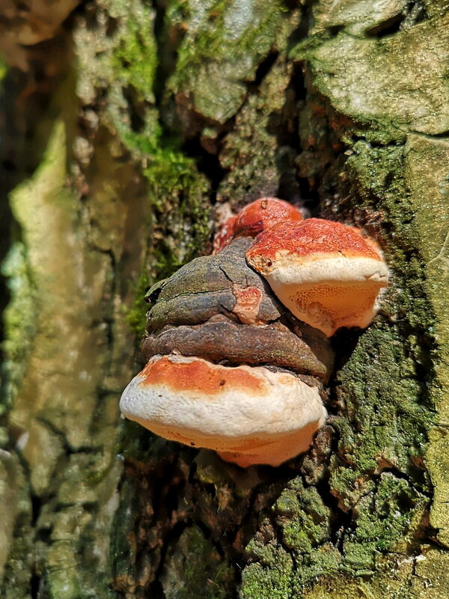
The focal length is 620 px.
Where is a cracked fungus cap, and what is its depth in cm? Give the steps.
Position in the image: (226, 409)
Endpoints: (124, 391), (320, 425)
Size in pixels = √((320 - 124)² + (425 - 391)²) = 199 px
Actual size ≈ 7.5 cm
Depth = focal length · actual size / size in pixels = 620 · 7.5 / 199 = 23.4 cm
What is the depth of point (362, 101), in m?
0.277
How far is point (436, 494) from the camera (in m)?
0.235
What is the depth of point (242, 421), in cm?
22.6
